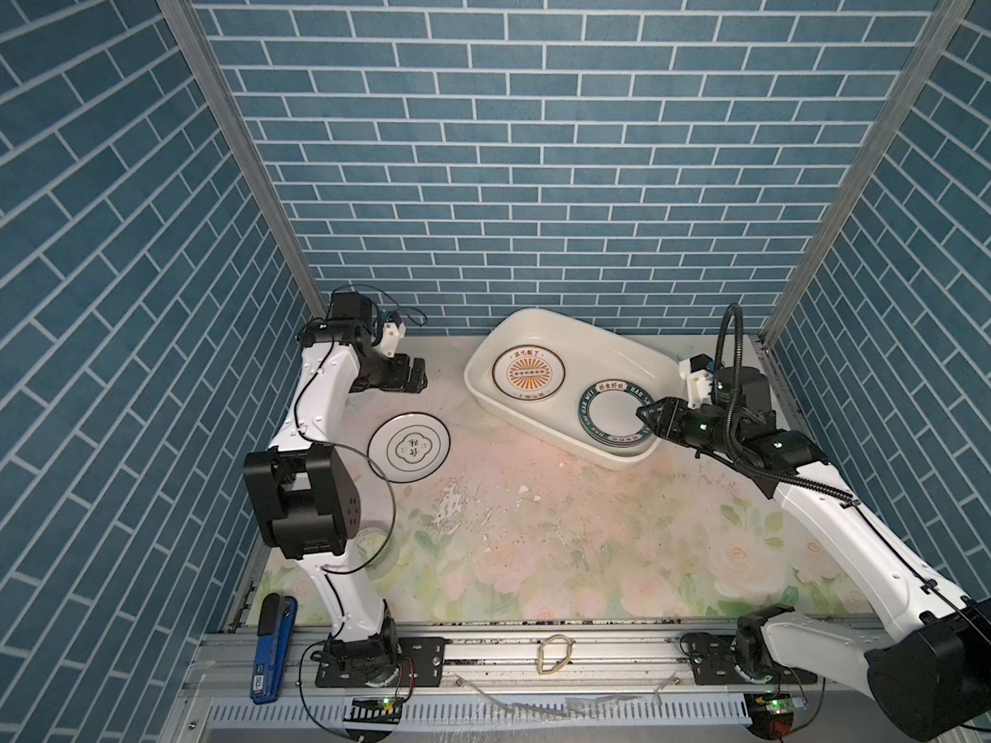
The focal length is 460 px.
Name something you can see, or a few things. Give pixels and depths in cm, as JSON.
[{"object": "orange sunburst plate", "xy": [524, 373], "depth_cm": 113.7}, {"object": "beige rubber band loop", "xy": [541, 646], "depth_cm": 78.3}, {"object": "aluminium base rail", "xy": [218, 664], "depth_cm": 75.9}]
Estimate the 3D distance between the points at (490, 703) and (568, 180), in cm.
95.2
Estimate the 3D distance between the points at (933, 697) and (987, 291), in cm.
58.8
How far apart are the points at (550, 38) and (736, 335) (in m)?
0.577
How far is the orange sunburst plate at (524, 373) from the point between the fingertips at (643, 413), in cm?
40.9
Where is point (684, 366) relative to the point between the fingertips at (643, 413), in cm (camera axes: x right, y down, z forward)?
5.4, -8.1, -5.2
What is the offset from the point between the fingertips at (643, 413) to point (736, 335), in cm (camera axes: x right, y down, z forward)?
6.4, -11.5, -22.3
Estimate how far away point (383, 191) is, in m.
0.947
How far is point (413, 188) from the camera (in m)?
0.943
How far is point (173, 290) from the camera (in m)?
0.717
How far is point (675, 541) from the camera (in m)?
0.893
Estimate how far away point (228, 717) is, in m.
0.707
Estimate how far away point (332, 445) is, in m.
0.503
